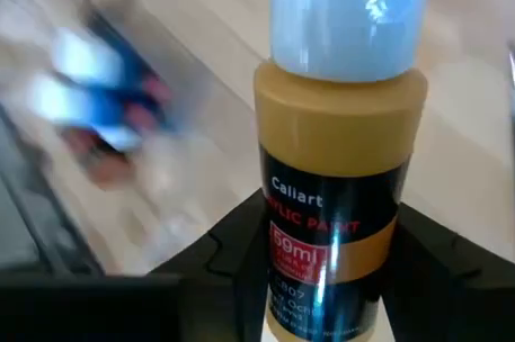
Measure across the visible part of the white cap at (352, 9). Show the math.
Real size: about 2.7 cm
Endpoints: (271, 9), (424, 9)
Apparent size = 424 - 271 = 153 px
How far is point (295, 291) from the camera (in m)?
0.08
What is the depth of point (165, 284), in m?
0.04
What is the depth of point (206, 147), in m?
0.30
